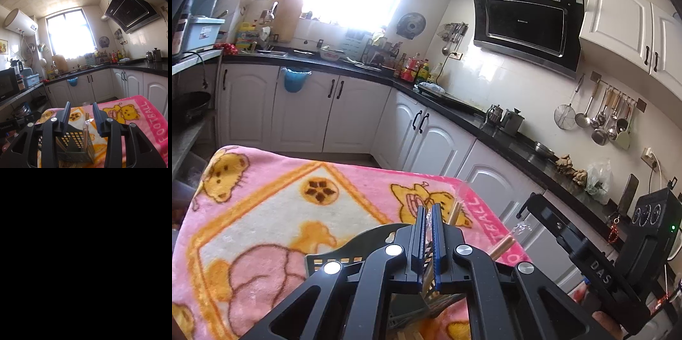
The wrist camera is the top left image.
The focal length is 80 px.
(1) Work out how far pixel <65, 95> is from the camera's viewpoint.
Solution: 4.7 feet
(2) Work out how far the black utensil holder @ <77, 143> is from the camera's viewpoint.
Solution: 0.7 feet
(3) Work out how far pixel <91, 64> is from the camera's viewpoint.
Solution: 6.1 feet
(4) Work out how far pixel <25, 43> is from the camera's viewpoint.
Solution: 4.0 feet
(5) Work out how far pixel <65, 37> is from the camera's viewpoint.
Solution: 5.9 feet
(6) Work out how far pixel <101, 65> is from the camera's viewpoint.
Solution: 5.0 feet
